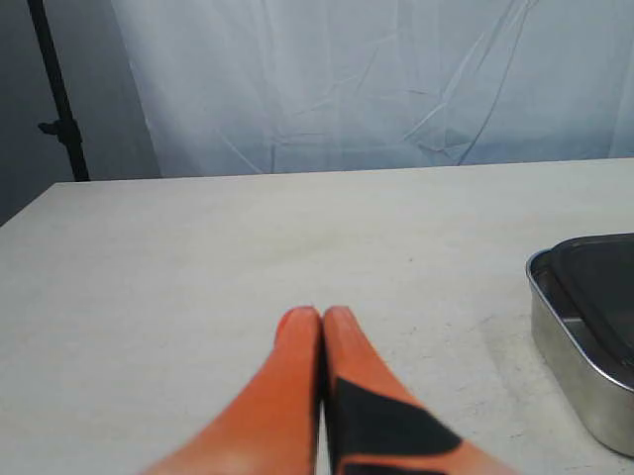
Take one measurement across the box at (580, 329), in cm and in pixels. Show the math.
True span ≈ 13.9 cm
Endpoints: (580, 237), (580, 419)
Apparent span = 419 − 237 = 182 px
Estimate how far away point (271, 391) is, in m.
0.080
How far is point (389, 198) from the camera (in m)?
0.617
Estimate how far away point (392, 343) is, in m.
0.390
